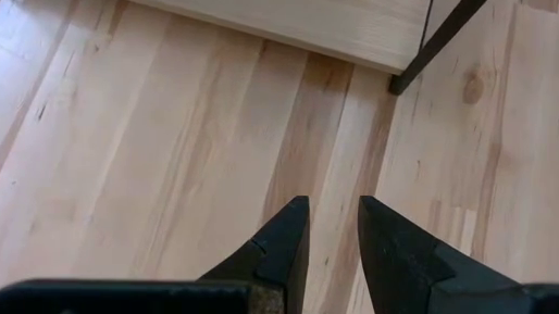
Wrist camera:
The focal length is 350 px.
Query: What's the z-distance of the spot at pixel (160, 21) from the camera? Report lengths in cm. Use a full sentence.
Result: From where the picture was taken, the spot at pixel (160, 21) is about 33.3 centimetres away.
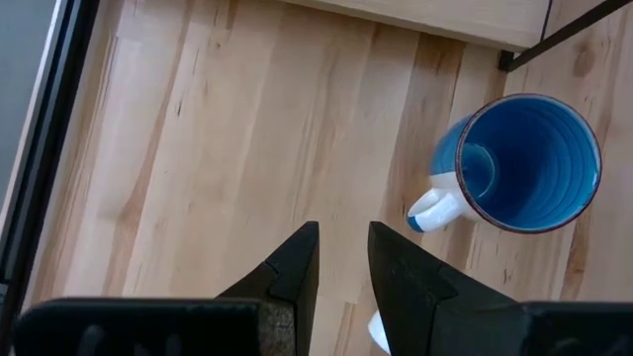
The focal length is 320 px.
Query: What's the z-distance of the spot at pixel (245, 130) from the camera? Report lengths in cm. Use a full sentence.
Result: From where the picture was taken, the spot at pixel (245, 130) is about 30.7 centimetres away.
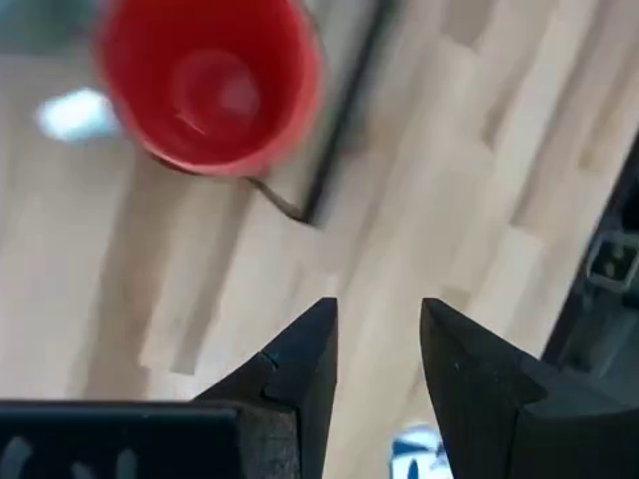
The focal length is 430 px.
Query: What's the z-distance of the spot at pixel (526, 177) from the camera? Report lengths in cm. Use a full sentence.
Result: From where the picture was taken, the spot at pixel (526, 177) is about 37.7 centimetres away.
